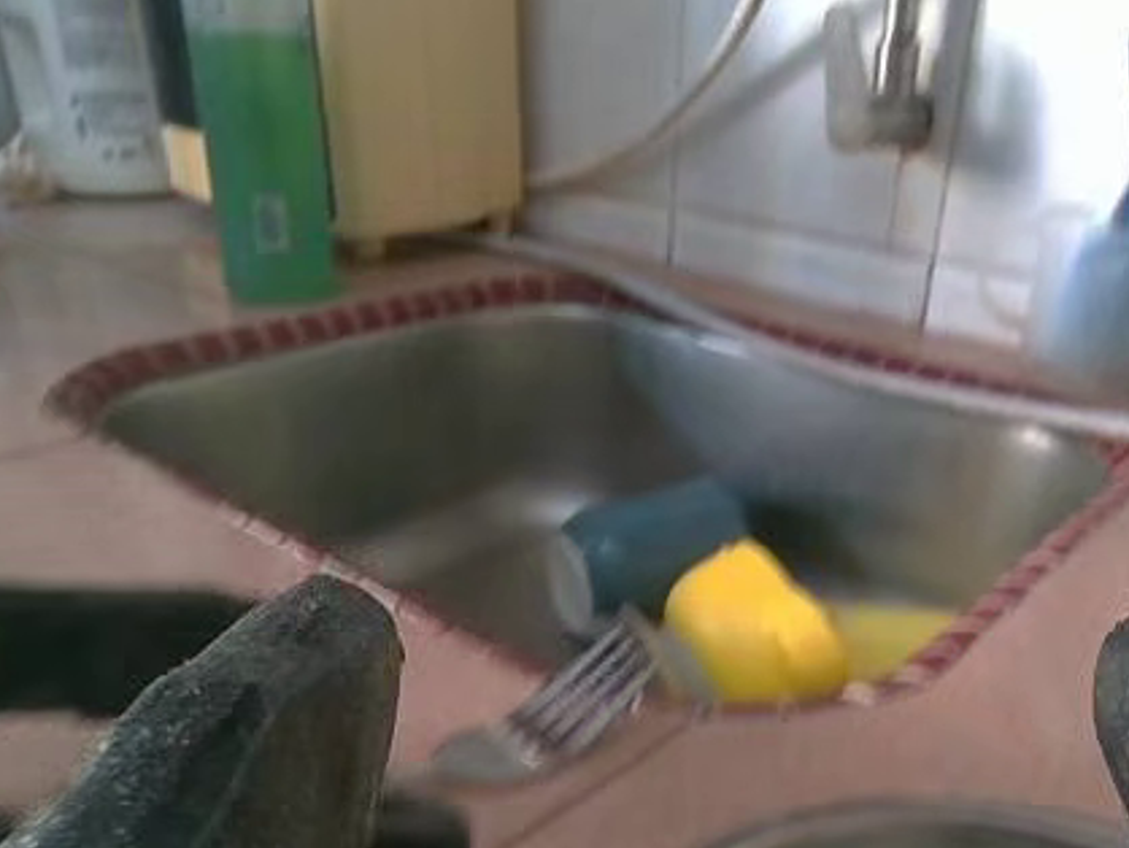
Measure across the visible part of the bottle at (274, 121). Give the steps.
Actual span ≈ 5.8 cm
Edge pixels: (202, 129), (321, 116)
Span in the image = √((321 − 202)² + (129 − 116)²) = 120 px
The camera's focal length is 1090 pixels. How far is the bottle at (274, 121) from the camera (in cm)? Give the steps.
Distance = focal length × actual span / span in the image = 1090 × 5.8 / 120 = 52.7 cm
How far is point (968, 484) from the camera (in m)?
0.533
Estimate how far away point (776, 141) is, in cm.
64.2
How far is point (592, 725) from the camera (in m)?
0.268
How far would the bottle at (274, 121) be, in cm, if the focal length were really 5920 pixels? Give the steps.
Distance = focal length × actual span / span in the image = 5920 × 5.8 / 120 = 286.1 cm
